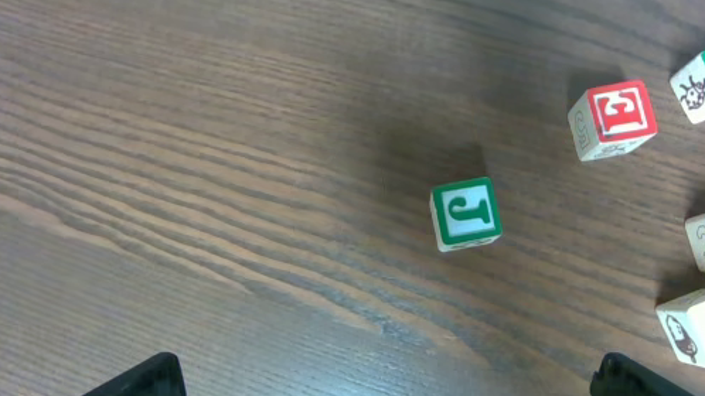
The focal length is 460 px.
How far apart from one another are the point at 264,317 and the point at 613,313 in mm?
189

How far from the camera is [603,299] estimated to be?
0.234 meters

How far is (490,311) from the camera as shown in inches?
9.47

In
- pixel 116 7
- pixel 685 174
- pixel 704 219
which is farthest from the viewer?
pixel 116 7

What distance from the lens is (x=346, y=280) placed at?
0.835ft

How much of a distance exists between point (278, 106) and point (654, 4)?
23.4 cm

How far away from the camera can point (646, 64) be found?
259mm

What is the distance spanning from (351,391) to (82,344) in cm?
15.6

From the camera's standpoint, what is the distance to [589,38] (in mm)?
267

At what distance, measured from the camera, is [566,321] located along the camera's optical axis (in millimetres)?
234

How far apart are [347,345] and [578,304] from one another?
0.126 m

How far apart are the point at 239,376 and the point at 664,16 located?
32.2 centimetres

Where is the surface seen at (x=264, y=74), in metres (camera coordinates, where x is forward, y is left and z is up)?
(0.289, 0.054, 0.075)

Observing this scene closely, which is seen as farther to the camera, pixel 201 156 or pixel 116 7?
pixel 116 7

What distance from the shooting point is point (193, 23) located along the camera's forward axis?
30.3cm

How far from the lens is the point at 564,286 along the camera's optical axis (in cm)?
23.8

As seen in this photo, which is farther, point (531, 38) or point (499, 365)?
point (531, 38)

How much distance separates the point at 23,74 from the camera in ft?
1.019

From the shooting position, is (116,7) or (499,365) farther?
(116,7)

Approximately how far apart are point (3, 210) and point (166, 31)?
0.147m

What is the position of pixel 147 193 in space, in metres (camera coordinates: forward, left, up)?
(0.281, 0.121, 0.003)

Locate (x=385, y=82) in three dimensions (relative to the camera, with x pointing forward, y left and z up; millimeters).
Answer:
(277, -20, 69)

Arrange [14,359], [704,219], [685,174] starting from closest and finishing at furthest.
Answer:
1. [704,219]
2. [685,174]
3. [14,359]
